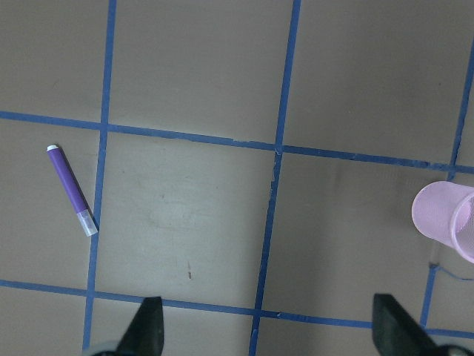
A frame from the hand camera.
How much must you move, and which ways, to put your fingers on the purple pen at x=55, y=152? (in metres) Tell me briefly.

0.263 m to the left, 0.059 m up and 0.310 m forward, gripper frame.

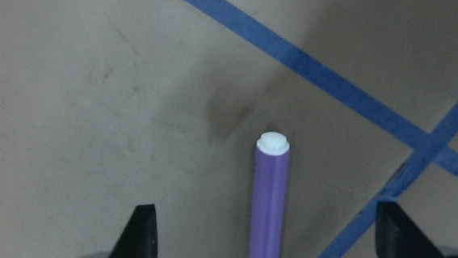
How much must you move, and which ways, to put your fingers on the purple pen at x=273, y=147? (in metres) Tell me briefly.

0.005 m to the right, 0.024 m up and 0.016 m forward, gripper frame.

